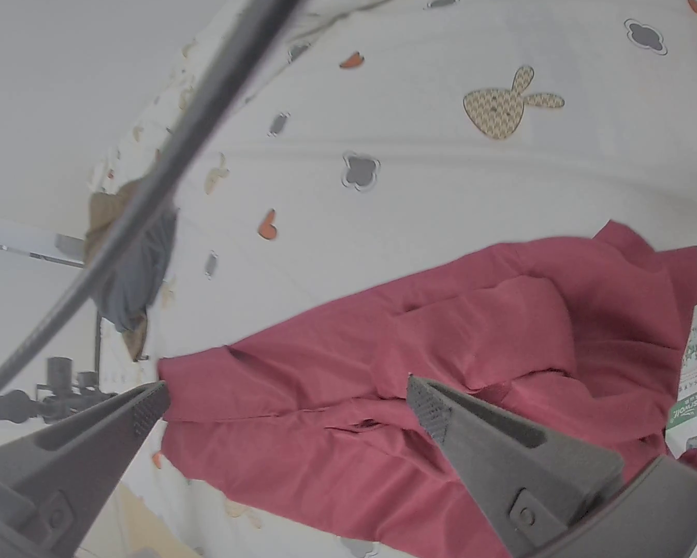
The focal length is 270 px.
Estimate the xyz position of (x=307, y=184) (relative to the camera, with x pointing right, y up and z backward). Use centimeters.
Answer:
(-4.7, 11.3, -30.6)

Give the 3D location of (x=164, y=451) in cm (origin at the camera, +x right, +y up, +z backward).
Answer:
(-30.3, -31.6, -35.9)

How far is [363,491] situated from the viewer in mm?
200

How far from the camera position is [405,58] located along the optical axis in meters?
0.250

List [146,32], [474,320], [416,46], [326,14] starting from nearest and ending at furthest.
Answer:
[474,320], [416,46], [326,14], [146,32]

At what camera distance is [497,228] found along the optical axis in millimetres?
196

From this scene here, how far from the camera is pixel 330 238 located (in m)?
0.278

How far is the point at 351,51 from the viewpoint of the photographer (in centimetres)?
29.5

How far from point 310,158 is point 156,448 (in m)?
0.644

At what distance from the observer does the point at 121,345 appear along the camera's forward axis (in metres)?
0.628

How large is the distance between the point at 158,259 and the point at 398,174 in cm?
51.2

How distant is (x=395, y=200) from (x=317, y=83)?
23.2 centimetres

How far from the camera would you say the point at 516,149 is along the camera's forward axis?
0.627 ft

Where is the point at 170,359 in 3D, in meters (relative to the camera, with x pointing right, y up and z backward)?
(-0.301, -0.148, -0.392)

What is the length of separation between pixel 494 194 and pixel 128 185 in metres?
0.733

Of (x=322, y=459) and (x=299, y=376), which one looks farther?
(x=299, y=376)

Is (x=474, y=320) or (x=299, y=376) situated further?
(x=299, y=376)

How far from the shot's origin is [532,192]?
0.603ft

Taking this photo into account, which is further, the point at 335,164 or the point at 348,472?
the point at 335,164

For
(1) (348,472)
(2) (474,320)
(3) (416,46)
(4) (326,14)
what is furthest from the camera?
(4) (326,14)

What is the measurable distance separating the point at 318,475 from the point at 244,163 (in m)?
0.435

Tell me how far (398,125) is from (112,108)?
1.221 metres

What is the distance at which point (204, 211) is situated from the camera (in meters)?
0.442
